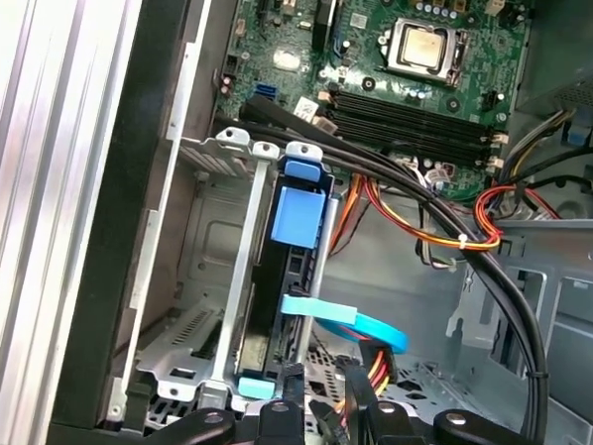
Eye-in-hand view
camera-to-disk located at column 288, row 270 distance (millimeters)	191
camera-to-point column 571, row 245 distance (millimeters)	233
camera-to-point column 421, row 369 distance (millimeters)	343
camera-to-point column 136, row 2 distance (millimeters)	345
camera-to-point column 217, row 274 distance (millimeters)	341
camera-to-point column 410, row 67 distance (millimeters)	329
